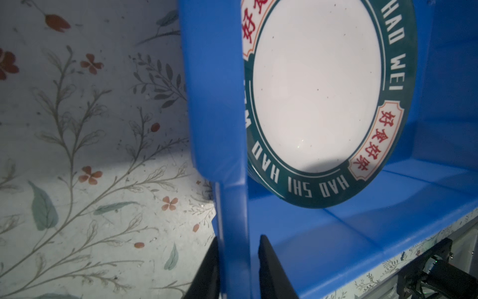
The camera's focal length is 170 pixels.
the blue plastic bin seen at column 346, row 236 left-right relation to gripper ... right
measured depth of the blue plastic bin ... 5 in
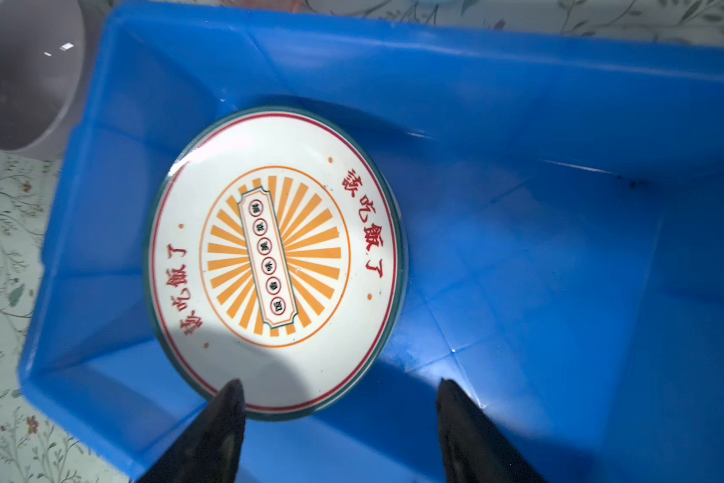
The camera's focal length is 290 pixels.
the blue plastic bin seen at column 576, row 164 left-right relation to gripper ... right
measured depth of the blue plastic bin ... 7 in
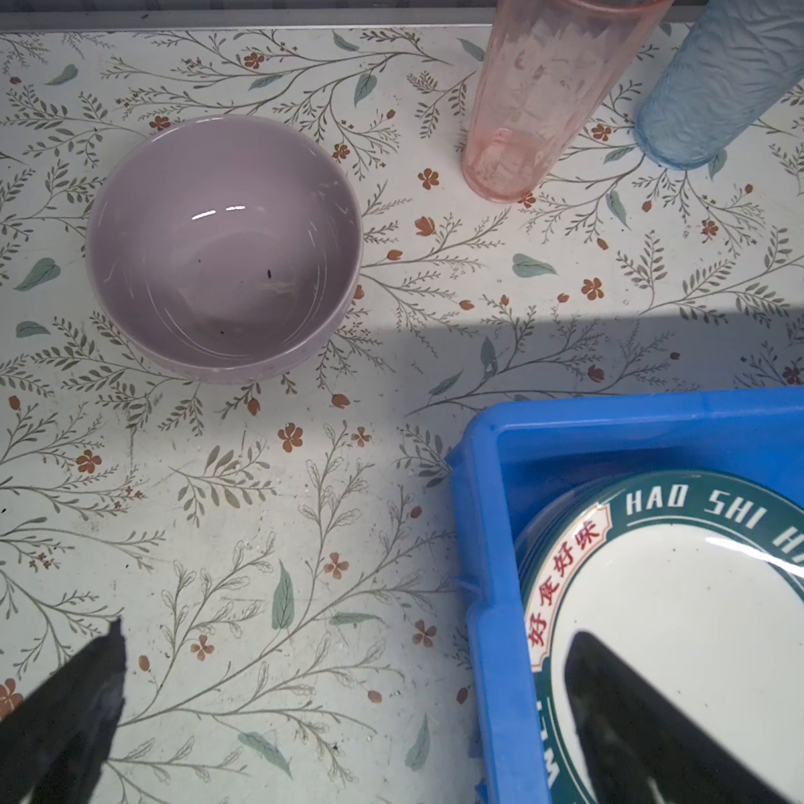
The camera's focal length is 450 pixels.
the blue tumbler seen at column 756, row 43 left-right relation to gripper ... right
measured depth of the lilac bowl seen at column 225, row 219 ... 13 in
